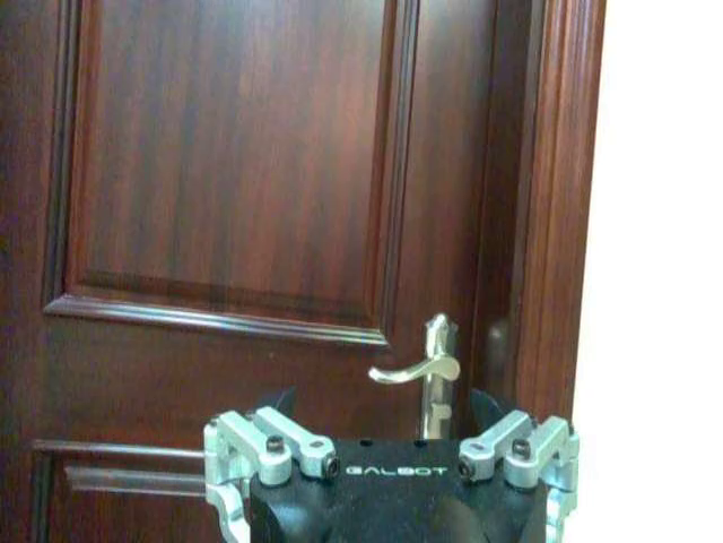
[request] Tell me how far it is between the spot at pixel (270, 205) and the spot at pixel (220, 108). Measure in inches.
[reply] roughly 4.4 inches
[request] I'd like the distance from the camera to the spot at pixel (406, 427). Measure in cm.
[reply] roughly 49.8 centimetres
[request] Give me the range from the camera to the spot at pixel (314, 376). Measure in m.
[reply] roughly 0.483 metres
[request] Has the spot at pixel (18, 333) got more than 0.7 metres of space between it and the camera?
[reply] no
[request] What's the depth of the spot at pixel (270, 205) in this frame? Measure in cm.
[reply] roughly 47.7 centimetres
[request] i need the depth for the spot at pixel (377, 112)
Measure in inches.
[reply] roughly 19.4 inches
